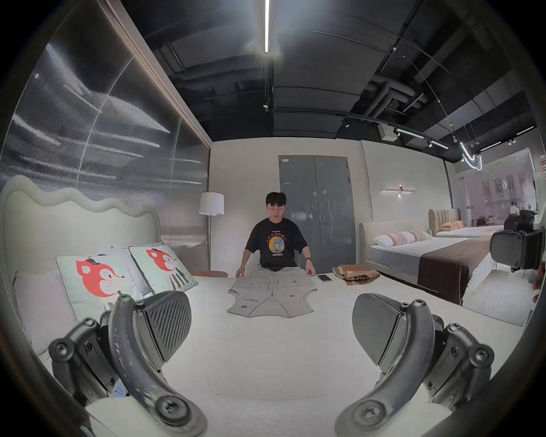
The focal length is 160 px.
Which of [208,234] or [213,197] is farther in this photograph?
[208,234]

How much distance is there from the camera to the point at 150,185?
131.2 cm

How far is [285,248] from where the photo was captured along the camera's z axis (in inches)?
63.12

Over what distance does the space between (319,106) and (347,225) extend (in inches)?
87.12

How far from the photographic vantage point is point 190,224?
2175mm

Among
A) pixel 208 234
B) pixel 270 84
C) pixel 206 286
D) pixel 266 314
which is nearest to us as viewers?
pixel 266 314

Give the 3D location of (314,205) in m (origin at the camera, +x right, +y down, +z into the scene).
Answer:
(0.774, -0.244, 2.969)

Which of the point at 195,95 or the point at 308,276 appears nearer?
the point at 308,276

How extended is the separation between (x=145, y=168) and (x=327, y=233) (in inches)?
116.34

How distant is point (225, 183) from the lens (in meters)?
2.965

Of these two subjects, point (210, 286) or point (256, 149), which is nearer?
point (210, 286)

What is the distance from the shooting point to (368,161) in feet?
9.933

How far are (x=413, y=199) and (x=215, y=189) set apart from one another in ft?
14.840

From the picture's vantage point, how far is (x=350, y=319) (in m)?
0.558

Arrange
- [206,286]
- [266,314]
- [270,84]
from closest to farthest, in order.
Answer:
[266,314], [206,286], [270,84]

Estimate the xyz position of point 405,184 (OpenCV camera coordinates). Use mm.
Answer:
(3153, -802, 2986)

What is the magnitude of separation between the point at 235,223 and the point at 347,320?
2.568 m

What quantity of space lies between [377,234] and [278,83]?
3.008m

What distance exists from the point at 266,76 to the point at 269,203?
1.610 metres

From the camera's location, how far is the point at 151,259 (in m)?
0.804

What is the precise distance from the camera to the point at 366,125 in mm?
3115

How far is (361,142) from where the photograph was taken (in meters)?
3.059

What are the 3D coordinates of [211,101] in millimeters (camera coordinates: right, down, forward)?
(-1352, -2561, 2776)
